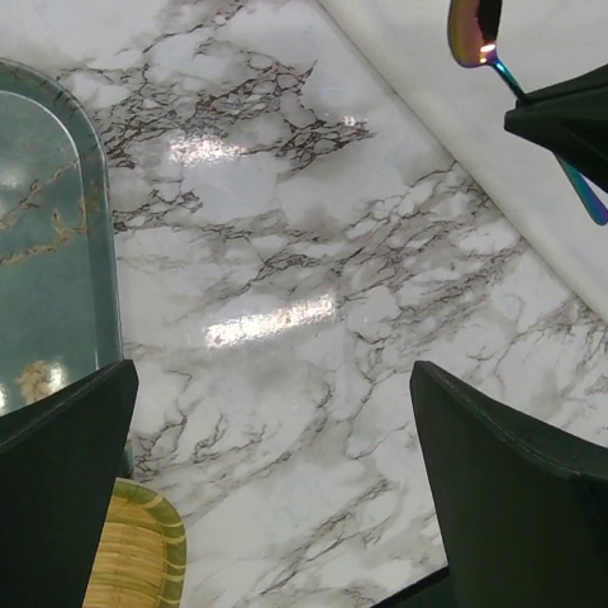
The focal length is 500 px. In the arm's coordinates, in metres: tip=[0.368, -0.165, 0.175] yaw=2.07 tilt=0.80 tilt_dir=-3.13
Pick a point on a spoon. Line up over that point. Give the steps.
Spoon: at (470, 28)
Spot straight below the gripper: (166, 297)
Offset right in the picture ≈ 0.117 m
Offset up in the picture ≈ 0.127 m
Picture right, in the arm's axes = (cos(yaw), sin(yaw)) = (cos(2.07), sin(2.07)) = (-0.479, 0.878)
Picture up, in the arm's axes = (-sin(yaw), cos(yaw)) = (-0.878, -0.479)
Move = offset right * picture right + offset up * picture up = 0.117 * (-0.479, 0.878) + 0.127 * (-0.878, -0.479) = (-0.168, 0.042) m
Target = tip + move = (0.368, -0.165) + (-0.168, 0.042) = (0.200, -0.123) m
Length of the move = sqrt((-0.168)^2 + 0.042^2) = 0.173 m
Lined up already (within 0.02 m)? 0.173 >= 0.02, so no
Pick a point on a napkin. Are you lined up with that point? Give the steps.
Napkin: at (544, 241)
Spot straight below the gripper: (166, 297)
Offset right in the picture ≈ 0.306 m
Offset up in the picture ≈ 0.024 m
Picture right, in the arm's axes = (cos(yaw), sin(yaw)) = (cos(2.07), sin(2.07)) = (-0.479, 0.878)
Picture up, in the arm's axes = (-sin(yaw), cos(yaw)) = (-0.878, -0.479)
Move = offset right * picture right + offset up * picture up = 0.306 * (-0.479, 0.878) + 0.024 * (-0.878, -0.479) = (-0.168, 0.257) m
Target = tip + move = (0.368, -0.165) + (-0.168, 0.257) = (0.200, 0.092) m
Length of the move = sqrt((-0.168)^2 + 0.257^2) = 0.307 m
Lined up (within 0.02 m)? 0.307 >= 0.02, so no
